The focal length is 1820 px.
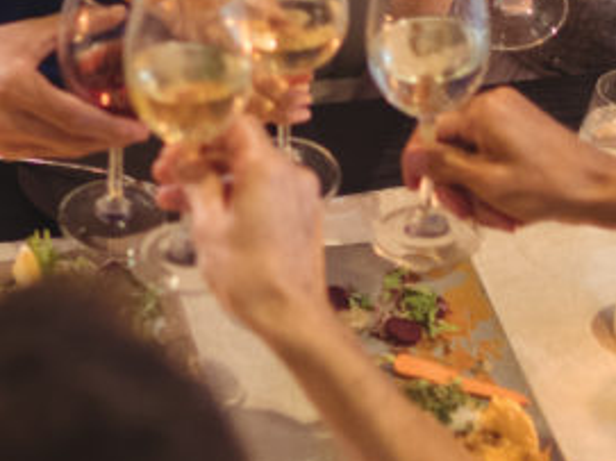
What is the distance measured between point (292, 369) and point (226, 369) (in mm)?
307

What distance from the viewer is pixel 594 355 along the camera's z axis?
65.6 inches

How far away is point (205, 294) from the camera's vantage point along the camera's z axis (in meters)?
1.67

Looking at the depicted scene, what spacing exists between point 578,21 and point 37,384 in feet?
6.15

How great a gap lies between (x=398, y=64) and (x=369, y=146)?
1.21 ft

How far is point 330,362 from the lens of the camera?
4.12 feet

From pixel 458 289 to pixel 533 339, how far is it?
0.08 metres

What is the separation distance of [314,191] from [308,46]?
256 millimetres

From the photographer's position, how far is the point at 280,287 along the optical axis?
4.14ft

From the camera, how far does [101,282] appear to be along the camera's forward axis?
63.9 inches

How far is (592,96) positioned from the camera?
1933 mm

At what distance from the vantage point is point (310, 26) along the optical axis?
1.53m

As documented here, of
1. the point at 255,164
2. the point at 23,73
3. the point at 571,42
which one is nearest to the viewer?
the point at 255,164

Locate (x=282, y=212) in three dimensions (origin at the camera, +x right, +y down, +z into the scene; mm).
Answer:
(-18, -13, 1277)

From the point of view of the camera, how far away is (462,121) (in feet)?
5.42

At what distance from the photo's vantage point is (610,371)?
1.65 m

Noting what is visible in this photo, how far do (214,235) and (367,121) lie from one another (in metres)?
0.72

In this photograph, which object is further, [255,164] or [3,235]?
[3,235]

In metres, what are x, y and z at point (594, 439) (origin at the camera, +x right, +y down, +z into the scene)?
(0.23, 0.17, 1.56)

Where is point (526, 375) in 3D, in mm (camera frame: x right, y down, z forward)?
(182, 124, 1621)

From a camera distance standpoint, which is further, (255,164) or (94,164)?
(94,164)

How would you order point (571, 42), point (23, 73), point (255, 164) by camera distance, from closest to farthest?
point (255, 164) → point (23, 73) → point (571, 42)
